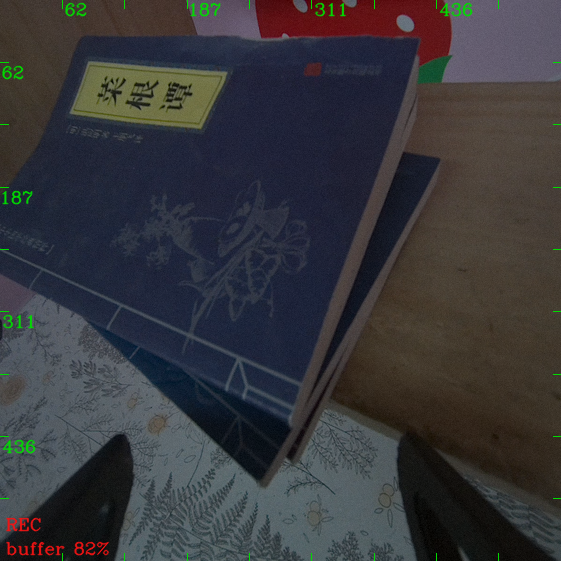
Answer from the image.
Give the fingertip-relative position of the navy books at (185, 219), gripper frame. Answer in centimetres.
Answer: 3.0 left; 5.3 up; 5.0 forward
